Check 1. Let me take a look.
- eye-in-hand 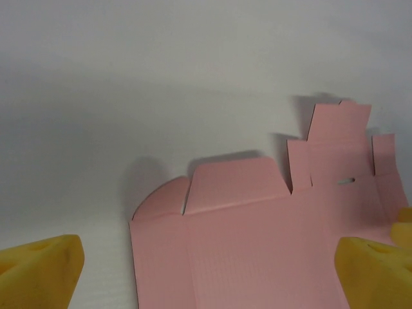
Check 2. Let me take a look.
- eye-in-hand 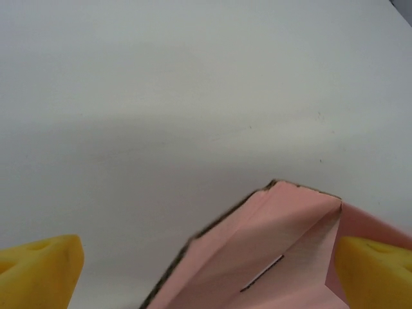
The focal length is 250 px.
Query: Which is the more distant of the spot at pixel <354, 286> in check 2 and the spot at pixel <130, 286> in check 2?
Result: the spot at pixel <130, 286> in check 2
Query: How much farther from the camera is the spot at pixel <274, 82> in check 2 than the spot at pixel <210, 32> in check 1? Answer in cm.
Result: 11.3 cm
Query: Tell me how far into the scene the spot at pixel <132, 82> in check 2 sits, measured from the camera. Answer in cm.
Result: 29.5 cm
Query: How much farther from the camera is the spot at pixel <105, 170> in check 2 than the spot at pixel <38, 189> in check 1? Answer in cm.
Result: 9.4 cm
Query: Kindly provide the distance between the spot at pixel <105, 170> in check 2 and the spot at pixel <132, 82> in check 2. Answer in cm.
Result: 11.4 cm
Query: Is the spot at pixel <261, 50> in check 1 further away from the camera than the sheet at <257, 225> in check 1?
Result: yes
